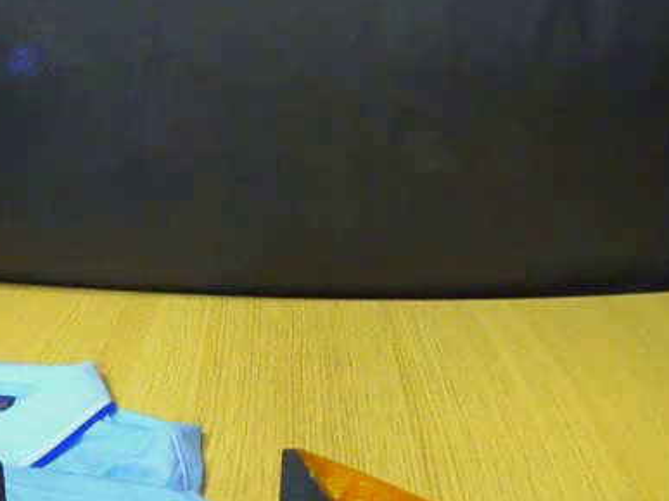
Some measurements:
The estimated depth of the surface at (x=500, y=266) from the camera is 19.4 inches.
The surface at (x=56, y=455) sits 10.4 inches from the camera.
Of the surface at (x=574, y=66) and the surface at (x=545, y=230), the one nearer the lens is the surface at (x=574, y=66).
